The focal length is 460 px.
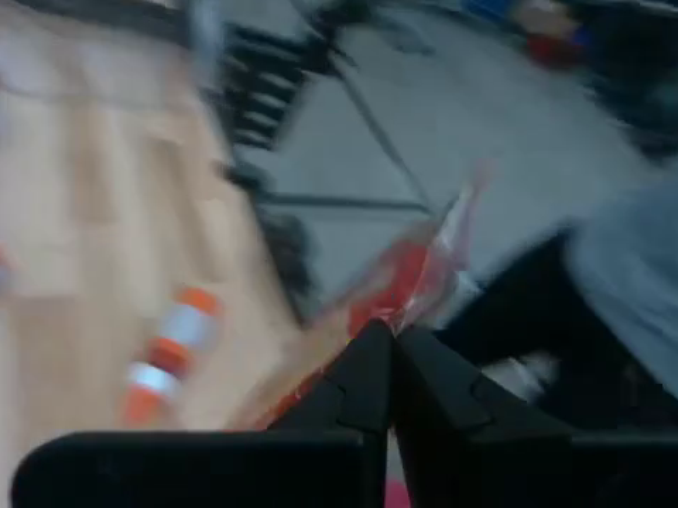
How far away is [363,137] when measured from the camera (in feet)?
8.74

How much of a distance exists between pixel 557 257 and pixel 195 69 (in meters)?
0.62

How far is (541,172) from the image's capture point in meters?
3.56

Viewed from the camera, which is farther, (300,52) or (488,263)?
(488,263)

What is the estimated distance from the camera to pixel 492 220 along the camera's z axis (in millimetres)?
2714

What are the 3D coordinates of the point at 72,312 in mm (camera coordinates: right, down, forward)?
(-215, 48, 372)

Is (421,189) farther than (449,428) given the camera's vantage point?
Yes

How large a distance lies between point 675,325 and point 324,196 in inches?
65.71

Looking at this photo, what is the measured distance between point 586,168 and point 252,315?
4.43 meters

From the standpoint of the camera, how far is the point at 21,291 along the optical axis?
0.36 metres

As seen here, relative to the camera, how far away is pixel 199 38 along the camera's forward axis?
65.8cm

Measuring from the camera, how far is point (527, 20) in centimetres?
525.5

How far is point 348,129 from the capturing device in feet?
8.70

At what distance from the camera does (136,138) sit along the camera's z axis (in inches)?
20.95

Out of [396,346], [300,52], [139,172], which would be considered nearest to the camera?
[396,346]

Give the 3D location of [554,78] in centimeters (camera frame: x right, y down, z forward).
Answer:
(254.8, -207.8, 533.5)

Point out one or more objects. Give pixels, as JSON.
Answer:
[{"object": "blurred orange-red food packet", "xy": [415, 275]}]

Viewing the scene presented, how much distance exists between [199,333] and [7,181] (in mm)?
233
